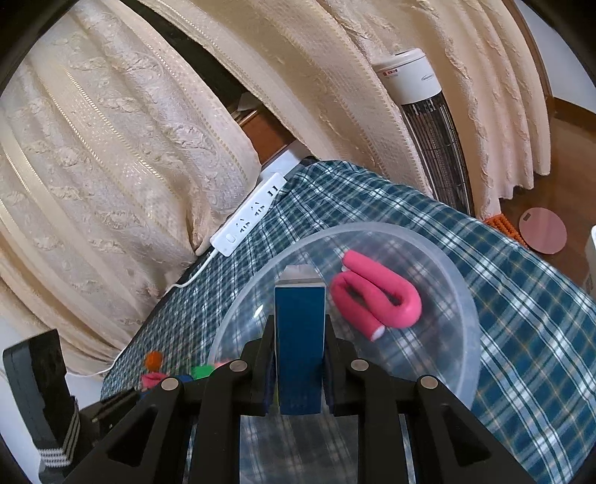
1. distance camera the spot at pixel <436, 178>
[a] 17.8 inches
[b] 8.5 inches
[a]
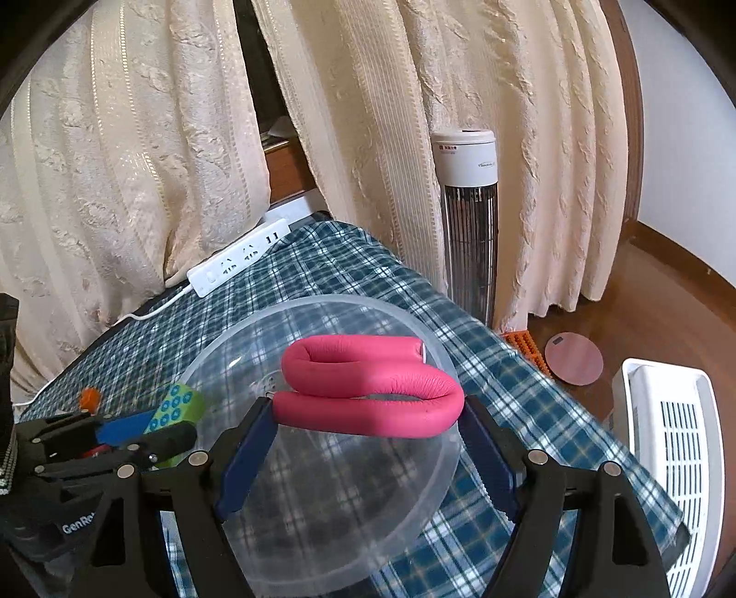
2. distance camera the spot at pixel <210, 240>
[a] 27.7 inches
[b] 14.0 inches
[b]
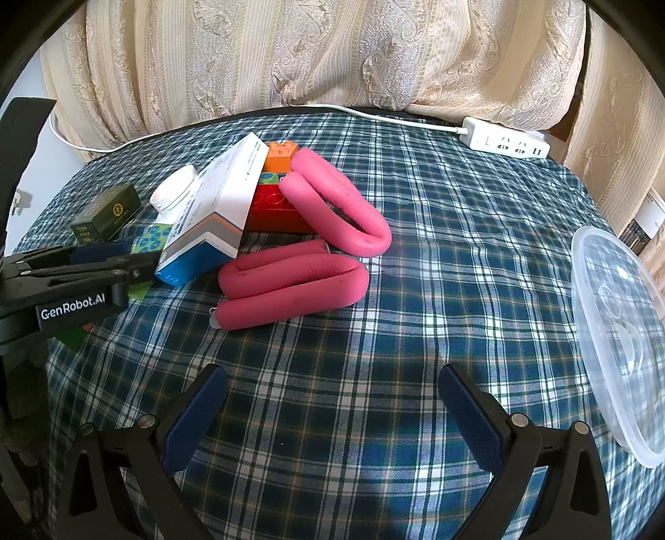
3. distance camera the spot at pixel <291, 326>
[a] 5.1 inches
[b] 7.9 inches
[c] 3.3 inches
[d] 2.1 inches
[a]
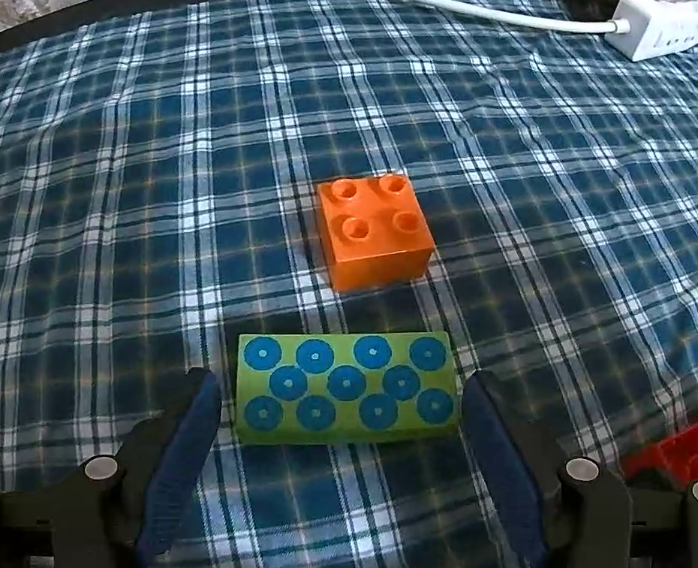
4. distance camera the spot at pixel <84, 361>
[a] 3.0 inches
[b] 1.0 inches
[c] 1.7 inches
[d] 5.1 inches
[d]
